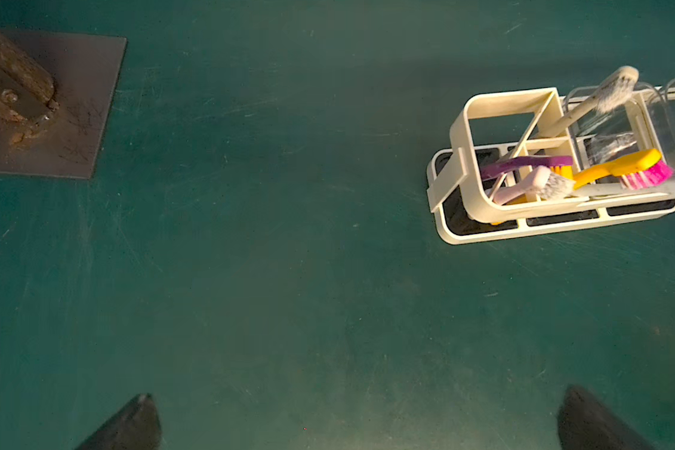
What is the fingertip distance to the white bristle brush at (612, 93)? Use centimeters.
28.4 cm
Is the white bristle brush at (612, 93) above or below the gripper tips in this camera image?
above
